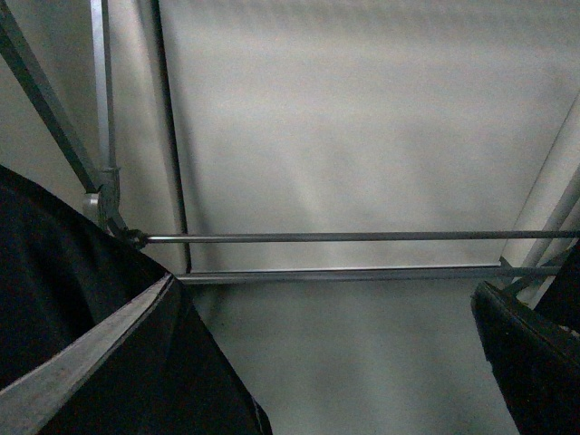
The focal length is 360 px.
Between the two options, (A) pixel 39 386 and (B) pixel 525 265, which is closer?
(A) pixel 39 386

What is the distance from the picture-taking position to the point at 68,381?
61 mm

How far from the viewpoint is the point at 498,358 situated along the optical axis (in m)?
0.088

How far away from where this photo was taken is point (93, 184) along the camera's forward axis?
809 mm

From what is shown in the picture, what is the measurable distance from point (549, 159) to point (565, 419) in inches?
63.69

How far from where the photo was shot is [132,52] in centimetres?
101.5

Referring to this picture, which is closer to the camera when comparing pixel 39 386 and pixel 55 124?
pixel 39 386

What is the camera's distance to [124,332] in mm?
73

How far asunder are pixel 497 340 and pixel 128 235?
1024mm

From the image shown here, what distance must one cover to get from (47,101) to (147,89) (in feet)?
1.640

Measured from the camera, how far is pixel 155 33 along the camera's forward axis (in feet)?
3.490

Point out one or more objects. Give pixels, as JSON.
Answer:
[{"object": "rack", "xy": [362, 237]}]

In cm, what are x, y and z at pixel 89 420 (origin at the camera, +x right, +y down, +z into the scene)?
(-3.5, 3.5, 6.3)

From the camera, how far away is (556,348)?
0.072 metres

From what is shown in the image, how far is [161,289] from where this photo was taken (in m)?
0.088

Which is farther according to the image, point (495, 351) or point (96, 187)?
point (96, 187)

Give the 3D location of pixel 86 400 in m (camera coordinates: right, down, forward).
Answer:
(-0.035, 0.030, 0.062)

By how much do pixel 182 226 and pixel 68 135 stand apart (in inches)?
30.71
